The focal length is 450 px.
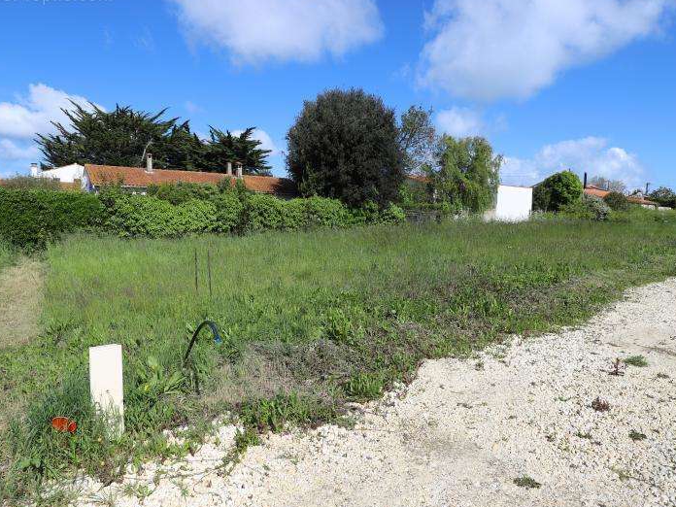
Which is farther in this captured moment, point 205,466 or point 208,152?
point 208,152

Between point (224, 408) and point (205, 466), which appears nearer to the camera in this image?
point (205, 466)

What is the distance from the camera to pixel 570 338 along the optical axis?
630 centimetres

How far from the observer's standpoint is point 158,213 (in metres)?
15.4

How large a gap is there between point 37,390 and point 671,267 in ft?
46.8

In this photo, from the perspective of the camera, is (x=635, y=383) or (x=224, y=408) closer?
(x=224, y=408)

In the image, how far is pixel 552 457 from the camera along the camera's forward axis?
3439 millimetres

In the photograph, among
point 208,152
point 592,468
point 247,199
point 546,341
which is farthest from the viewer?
point 208,152

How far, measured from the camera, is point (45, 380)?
13.7ft

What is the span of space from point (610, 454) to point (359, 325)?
9.70 feet

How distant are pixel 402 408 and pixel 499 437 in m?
0.88

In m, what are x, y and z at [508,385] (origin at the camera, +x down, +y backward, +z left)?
(1.38, -4.78, -1.78)

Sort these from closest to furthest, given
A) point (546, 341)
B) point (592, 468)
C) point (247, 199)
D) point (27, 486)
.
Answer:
point (27, 486)
point (592, 468)
point (546, 341)
point (247, 199)

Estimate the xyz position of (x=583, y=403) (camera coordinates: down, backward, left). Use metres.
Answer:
(1.43, -4.35, -2.33)

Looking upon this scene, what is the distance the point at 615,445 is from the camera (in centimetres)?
362

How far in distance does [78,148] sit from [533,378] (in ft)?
146

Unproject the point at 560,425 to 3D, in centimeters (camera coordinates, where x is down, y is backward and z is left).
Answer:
(148, -392, -191)

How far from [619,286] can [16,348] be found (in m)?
10.6

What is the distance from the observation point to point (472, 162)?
28.0 metres

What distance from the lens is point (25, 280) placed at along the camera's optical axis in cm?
974

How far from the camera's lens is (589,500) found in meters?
2.94

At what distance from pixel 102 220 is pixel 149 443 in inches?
521

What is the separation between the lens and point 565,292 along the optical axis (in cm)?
829
